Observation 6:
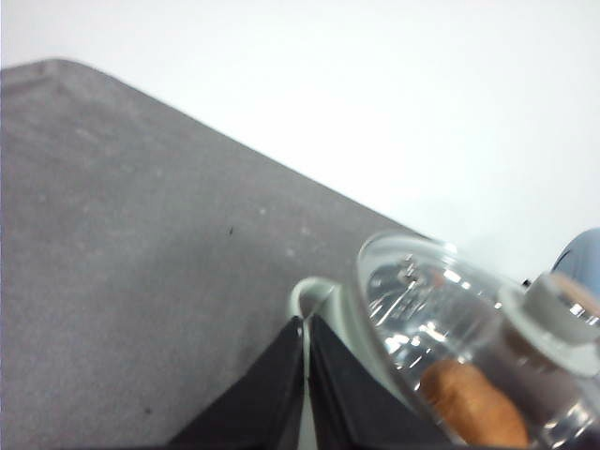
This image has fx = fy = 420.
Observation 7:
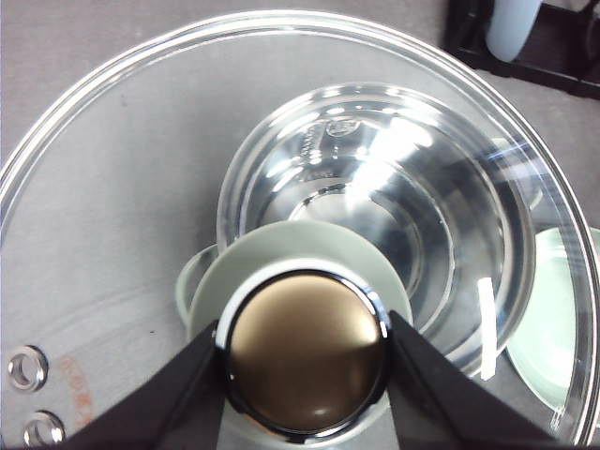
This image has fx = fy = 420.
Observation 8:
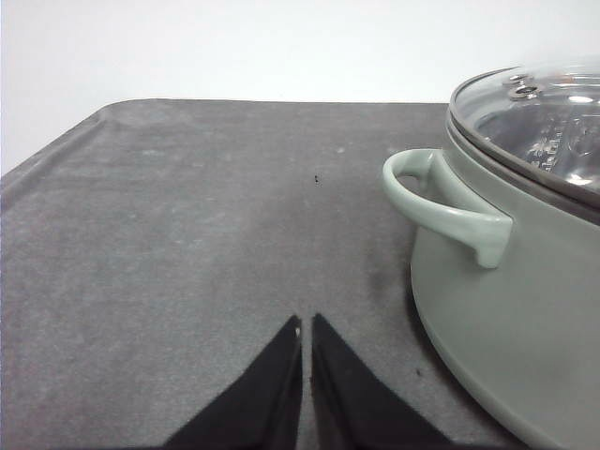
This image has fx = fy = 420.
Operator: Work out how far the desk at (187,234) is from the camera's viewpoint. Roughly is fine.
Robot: around 38 centimetres
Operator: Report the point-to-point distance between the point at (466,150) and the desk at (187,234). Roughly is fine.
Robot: around 27 centimetres
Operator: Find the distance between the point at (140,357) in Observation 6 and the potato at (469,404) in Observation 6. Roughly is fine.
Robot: around 24 centimetres
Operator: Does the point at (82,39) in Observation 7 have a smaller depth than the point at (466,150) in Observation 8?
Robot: no
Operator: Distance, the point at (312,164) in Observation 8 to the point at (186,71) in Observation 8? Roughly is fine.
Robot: around 33 centimetres
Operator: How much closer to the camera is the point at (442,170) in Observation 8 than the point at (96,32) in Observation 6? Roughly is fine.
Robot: 47 centimetres
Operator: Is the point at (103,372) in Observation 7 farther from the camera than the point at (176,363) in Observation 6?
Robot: yes
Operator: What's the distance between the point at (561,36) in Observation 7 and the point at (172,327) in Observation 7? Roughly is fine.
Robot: around 60 centimetres
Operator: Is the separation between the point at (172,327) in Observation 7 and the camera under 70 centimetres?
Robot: yes
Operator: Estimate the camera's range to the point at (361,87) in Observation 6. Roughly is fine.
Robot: around 71 centimetres
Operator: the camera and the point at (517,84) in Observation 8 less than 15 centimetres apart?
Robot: no
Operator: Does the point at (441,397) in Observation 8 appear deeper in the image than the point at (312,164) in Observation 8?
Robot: no
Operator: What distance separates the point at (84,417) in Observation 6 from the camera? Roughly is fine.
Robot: around 26 centimetres
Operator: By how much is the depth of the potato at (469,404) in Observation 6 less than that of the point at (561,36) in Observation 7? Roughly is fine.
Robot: 27 centimetres
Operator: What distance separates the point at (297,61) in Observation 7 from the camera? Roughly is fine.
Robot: around 52 centimetres
